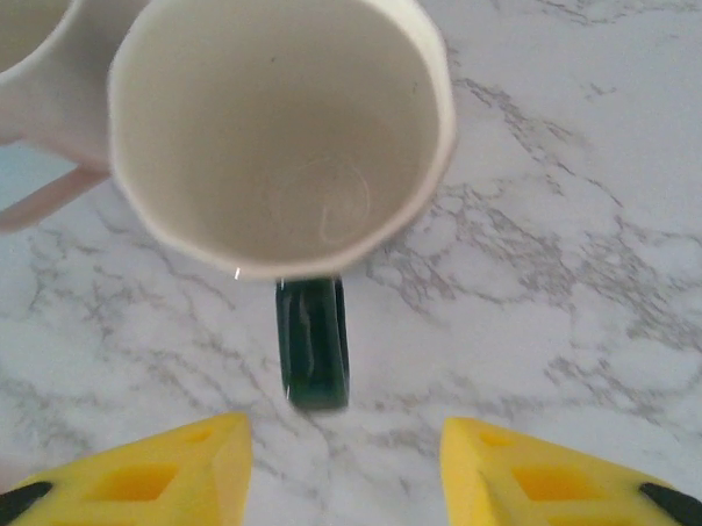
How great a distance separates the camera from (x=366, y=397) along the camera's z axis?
20.8cm

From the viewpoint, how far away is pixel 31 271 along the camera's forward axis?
0.221m

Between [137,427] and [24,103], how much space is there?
0.146 metres

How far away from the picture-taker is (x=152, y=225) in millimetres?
104

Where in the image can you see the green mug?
(281, 119)

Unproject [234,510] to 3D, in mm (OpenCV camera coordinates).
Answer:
(-21, 45, 82)

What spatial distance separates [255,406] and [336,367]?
0.365 ft

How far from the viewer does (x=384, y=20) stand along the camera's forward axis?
11.4 cm

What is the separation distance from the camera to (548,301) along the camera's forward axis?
0.688 feet

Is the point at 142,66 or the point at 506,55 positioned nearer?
the point at 142,66

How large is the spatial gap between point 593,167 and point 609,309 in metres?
0.067

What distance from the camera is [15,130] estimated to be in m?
0.143

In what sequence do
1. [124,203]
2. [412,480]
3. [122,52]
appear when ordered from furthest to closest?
[124,203], [412,480], [122,52]

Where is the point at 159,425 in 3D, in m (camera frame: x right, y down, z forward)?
(-0.089, 0.076, 0.210)

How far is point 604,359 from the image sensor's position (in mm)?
206

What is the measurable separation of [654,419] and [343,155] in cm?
18.1

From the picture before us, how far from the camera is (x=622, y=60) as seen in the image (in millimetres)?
222

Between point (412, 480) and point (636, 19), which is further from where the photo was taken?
point (636, 19)
